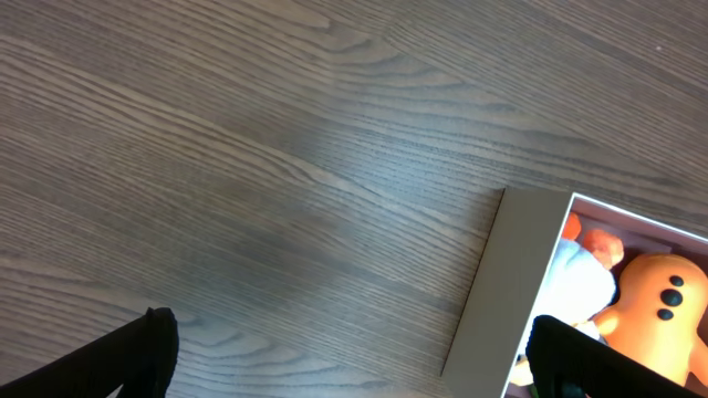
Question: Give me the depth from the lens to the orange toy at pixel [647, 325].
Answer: 11.8 inches.

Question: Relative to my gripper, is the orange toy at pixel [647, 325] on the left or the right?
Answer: Right.

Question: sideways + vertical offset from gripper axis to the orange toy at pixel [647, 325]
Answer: 9.7 inches right / 6.1 inches down.

